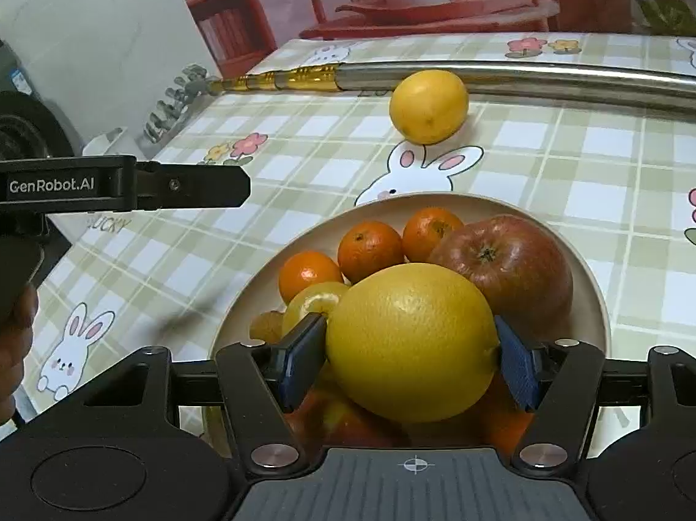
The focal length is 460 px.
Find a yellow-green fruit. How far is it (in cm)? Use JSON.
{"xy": [412, 341], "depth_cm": 11.4}
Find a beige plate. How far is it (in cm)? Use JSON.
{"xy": [589, 313], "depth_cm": 18.7}
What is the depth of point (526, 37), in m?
0.468
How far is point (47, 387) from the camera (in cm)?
27.0
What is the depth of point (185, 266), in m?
0.339
